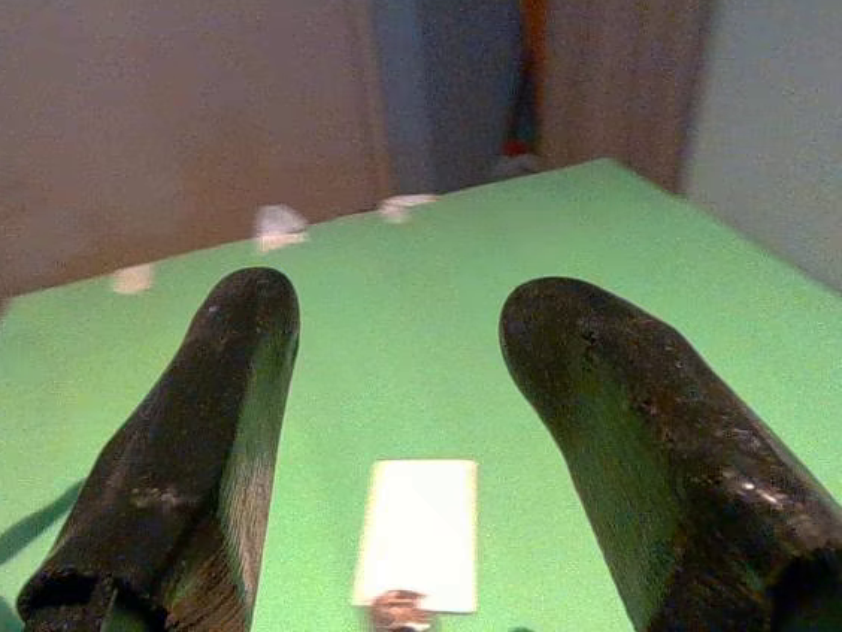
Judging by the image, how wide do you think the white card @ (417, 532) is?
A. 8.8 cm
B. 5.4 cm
B. 5.4 cm
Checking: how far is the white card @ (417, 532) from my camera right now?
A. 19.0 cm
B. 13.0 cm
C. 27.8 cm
C. 27.8 cm
